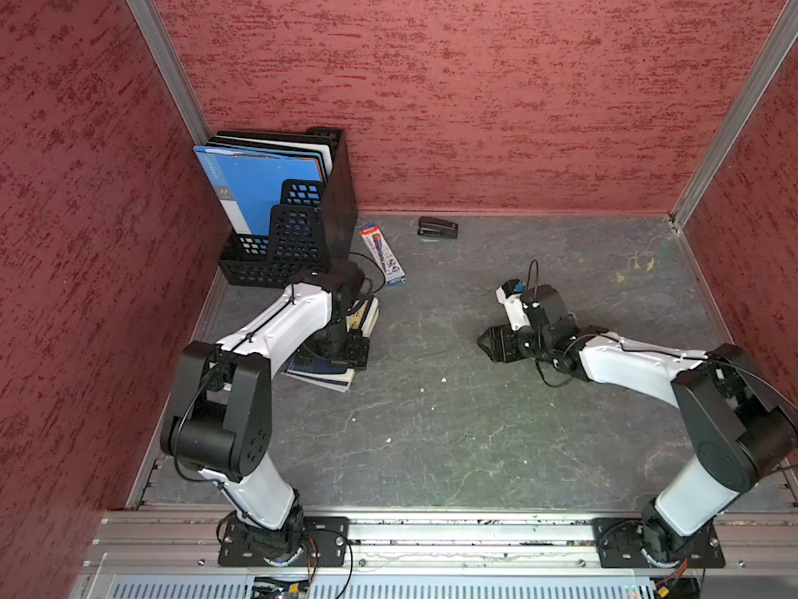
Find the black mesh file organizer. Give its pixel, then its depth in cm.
(315, 221), 87.5 cm
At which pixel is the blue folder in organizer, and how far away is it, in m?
(248, 185), 0.940 m
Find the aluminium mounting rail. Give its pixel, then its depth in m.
(424, 545), 0.768 m
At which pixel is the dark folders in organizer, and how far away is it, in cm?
(259, 141), 93.4 cm
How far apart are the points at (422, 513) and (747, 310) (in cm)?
80.9
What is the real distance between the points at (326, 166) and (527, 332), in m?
0.51
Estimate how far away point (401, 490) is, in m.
0.81
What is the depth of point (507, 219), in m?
1.23
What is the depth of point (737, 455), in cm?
45.8
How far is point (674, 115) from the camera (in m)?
1.03
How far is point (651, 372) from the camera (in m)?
0.55
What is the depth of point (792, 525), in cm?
78.7
